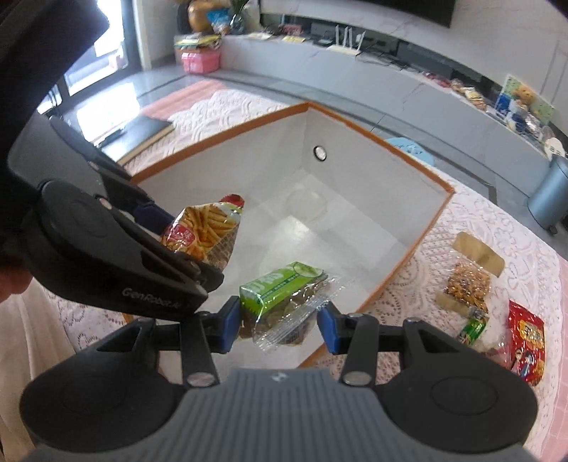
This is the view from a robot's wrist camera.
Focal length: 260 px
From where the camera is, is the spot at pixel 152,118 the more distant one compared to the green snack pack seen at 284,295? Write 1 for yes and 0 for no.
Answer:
1
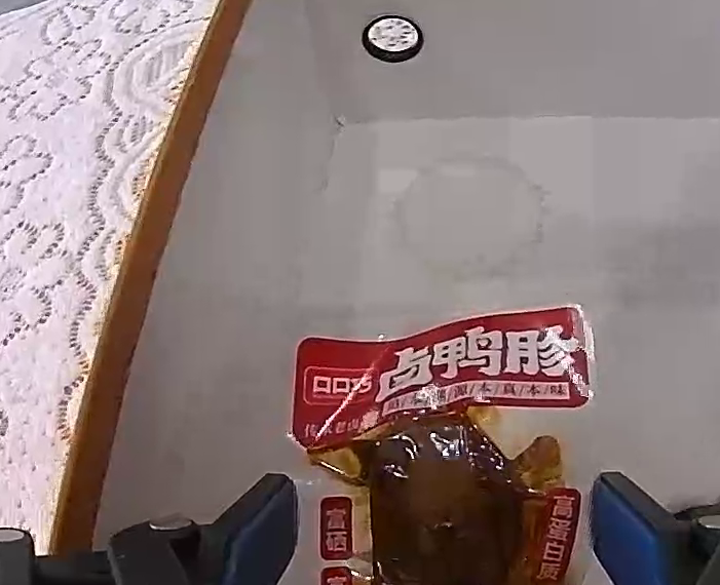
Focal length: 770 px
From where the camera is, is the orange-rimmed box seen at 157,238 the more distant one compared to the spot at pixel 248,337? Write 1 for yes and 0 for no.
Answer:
0
